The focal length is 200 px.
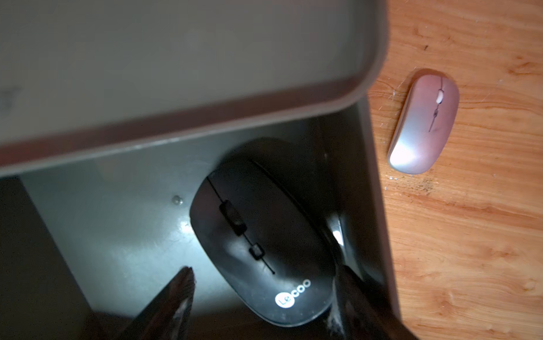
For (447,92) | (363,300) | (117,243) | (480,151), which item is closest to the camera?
(363,300)

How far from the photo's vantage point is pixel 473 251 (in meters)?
0.288

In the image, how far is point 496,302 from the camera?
303mm

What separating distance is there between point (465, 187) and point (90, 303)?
419 mm

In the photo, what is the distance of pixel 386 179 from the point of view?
10.60 inches

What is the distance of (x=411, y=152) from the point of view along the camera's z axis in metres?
0.241

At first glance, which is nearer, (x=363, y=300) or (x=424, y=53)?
(x=363, y=300)

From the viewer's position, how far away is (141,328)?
60mm

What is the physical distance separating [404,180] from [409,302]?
0.179m

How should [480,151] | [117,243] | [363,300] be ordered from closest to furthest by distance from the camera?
[363,300] < [117,243] < [480,151]

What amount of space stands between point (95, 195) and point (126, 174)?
26 mm

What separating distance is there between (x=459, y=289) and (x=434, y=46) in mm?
319

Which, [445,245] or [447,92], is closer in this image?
[447,92]

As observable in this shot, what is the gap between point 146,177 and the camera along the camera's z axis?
11.8 cm

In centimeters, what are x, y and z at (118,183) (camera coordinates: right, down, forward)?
(-9.5, 0.8, 11.8)

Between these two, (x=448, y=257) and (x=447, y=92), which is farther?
(x=448, y=257)

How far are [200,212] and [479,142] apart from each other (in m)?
0.348

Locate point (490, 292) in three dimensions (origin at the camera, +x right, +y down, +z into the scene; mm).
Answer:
(323, 168, 300)

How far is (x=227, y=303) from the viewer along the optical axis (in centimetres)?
14.0

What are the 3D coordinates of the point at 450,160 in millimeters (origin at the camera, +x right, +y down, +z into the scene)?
(236, -12, 264)

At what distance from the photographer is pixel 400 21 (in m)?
0.232

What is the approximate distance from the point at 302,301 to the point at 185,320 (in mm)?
55

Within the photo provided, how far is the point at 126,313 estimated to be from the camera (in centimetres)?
14.1
